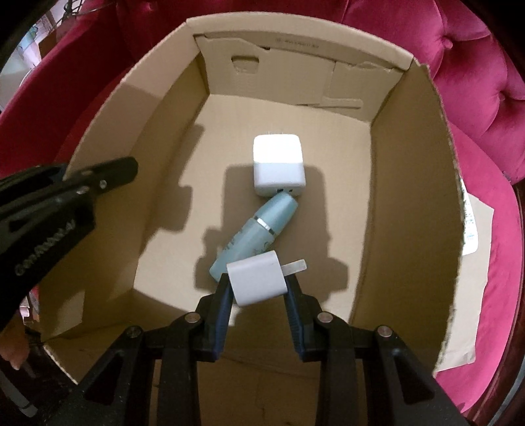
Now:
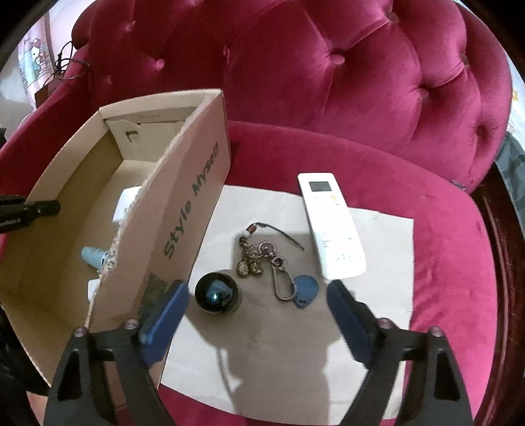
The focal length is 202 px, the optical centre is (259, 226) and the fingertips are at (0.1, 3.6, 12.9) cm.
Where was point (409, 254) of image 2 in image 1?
[489, 236]
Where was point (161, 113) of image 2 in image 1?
[320, 45]
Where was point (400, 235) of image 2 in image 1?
[486, 220]
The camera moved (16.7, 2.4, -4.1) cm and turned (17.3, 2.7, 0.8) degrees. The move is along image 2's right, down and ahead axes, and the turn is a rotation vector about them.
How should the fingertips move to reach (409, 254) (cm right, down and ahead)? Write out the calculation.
Match in image 1: (489, 236)
Lens distortion: too large to triangulate
Depth ~ 19.6 cm
Right of the camera ~ 18.3 cm
Down from the camera ~ 3.4 cm
From the fingertips = (right, down, depth) - fingertips = (18.3, 3.4, 19.6) - (0.1, 3.6, 12.9) = (18.2, -0.2, 6.7) cm
Is that point where the fingertips would close? no
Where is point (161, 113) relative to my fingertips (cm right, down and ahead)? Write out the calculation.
Match in image 1: (320, 45)
Lens distortion: too large to triangulate
Depth ~ 20.2 cm
Right of the camera ~ -12.2 cm
Down from the camera ~ -14.2 cm
From the fingertips = (right, down, depth) - fingertips = (-12.2, -14.2, 20.2) - (0.1, 3.6, 12.9) = (-12.3, -17.8, 7.3) cm
Is that point where the fingertips would close? no
